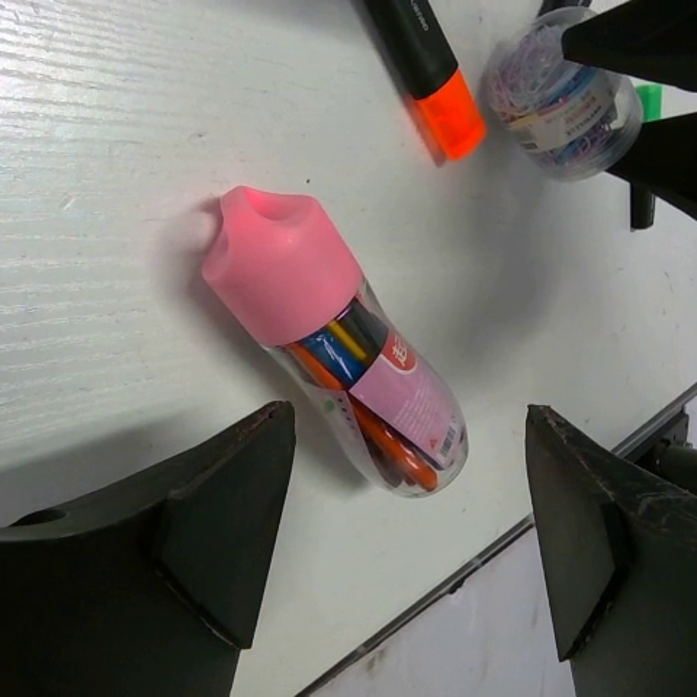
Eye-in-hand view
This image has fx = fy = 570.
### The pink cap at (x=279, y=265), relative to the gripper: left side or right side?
Left.

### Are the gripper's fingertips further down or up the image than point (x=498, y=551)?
Up.

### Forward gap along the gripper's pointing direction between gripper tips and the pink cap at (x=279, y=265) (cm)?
4.0 centimetres.

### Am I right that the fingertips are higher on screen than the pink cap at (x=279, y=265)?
No.

